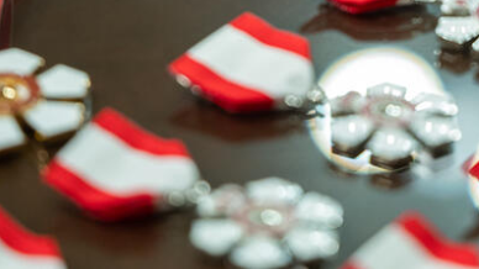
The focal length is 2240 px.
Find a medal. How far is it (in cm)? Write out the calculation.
Pixel: (291, 85)
Opposite edges: (190, 48), (452, 144)
Apparent span = √((452 - 190)² + (144 - 48)²) = 279 px
Real span ≈ 7.1 cm
Distance from the camera = focal length · real span / apparent span = 2240 · 7.1 / 279 = 57.0 cm
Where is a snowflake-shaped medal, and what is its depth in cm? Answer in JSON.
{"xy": [4, 101], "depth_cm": 57.0}
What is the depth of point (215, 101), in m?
0.58
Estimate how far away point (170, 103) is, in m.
0.58
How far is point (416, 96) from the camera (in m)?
0.58
